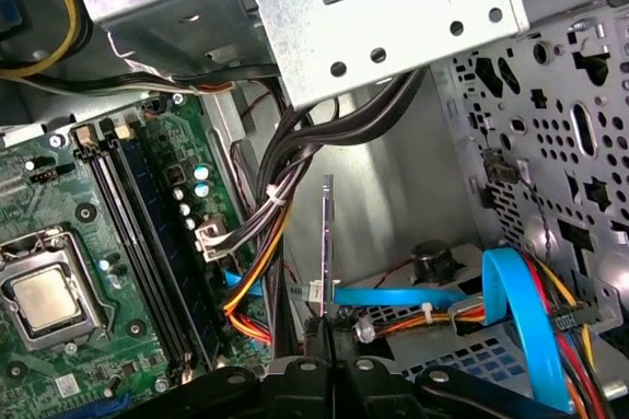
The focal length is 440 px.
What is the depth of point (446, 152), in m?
0.275
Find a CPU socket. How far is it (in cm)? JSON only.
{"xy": [56, 309], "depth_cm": 25.0}
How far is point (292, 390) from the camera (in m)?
0.092
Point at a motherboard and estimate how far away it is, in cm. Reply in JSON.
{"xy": [92, 295], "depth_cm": 25.2}
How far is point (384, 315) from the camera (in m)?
0.249
